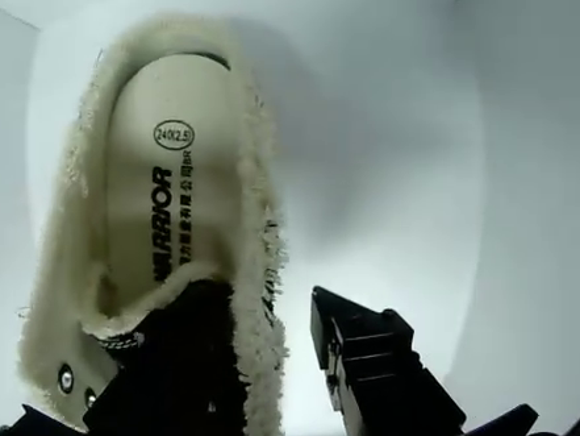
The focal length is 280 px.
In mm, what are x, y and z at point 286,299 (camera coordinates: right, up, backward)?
(-2, -43, -143)

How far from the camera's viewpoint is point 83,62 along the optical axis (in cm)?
10.4

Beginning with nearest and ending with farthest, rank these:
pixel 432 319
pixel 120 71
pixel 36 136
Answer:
pixel 120 71 → pixel 36 136 → pixel 432 319

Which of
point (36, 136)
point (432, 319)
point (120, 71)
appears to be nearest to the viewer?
point (120, 71)

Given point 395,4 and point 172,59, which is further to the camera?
point 395,4

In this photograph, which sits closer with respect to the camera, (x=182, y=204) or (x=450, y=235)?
(x=182, y=204)

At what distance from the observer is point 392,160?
0.438 feet

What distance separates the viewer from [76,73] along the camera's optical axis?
4.13 inches

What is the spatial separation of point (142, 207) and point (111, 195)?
0.015 metres

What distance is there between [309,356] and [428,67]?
17.9cm

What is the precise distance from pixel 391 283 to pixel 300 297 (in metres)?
0.052

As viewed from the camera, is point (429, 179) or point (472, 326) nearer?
point (429, 179)

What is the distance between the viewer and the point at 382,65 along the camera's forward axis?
0.404 feet

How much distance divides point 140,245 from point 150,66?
0.074 m

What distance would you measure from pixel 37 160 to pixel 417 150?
21.9 cm

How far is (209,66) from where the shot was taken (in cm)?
9.2

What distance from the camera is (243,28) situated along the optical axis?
0.112 meters

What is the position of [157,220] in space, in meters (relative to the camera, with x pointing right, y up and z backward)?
(-0.052, -0.002, -0.101)

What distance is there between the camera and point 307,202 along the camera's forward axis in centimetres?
13.3

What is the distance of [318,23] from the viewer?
0.115 meters

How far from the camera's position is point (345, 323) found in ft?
0.278

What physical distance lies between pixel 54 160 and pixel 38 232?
0.159 ft

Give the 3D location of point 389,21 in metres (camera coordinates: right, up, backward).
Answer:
(0.058, 0.106, -0.118)
